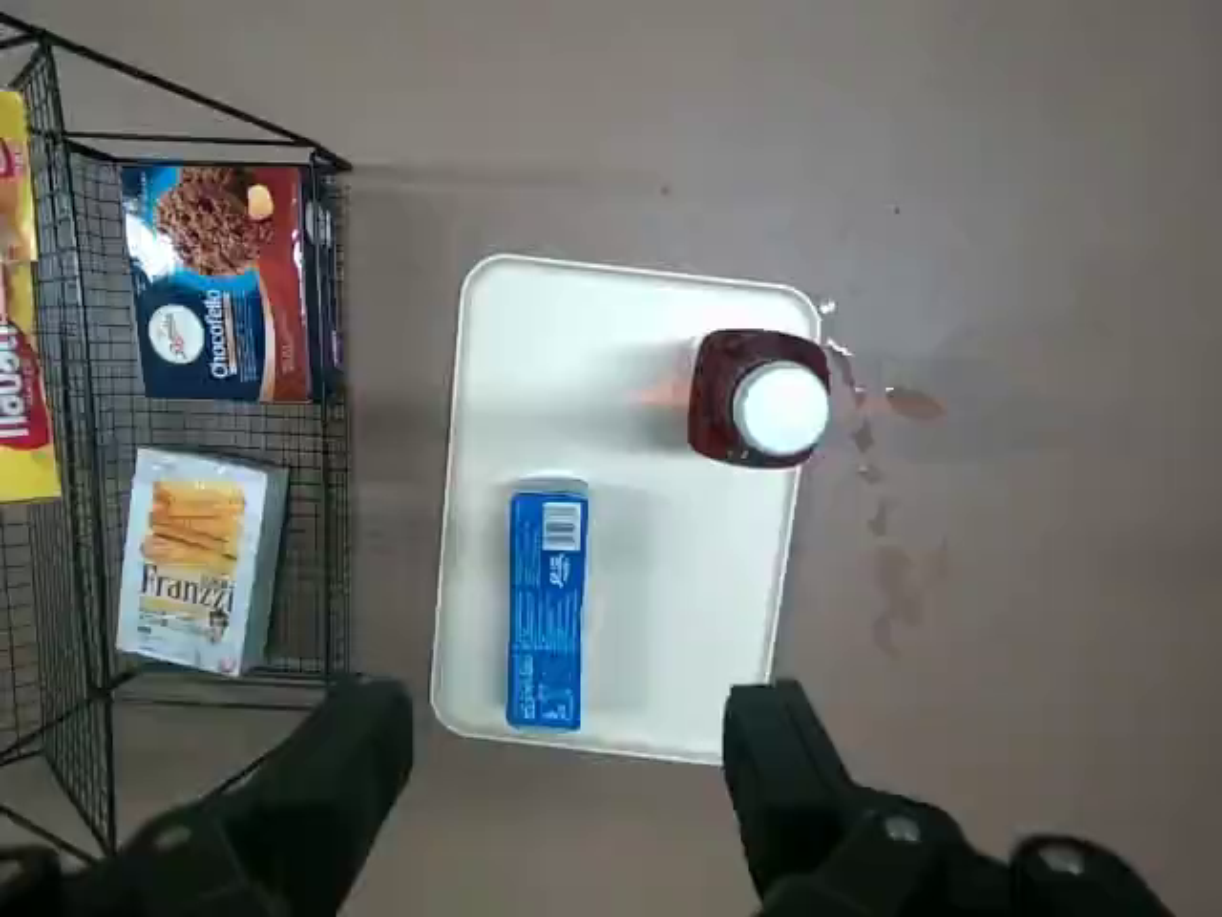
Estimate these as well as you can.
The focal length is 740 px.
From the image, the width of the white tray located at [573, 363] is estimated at 26.9 cm.
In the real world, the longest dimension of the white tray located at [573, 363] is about 38.5 cm.
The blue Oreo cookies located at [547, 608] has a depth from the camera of 52.2 cm.
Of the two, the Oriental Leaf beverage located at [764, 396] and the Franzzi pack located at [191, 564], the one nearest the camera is the Oriental Leaf beverage.
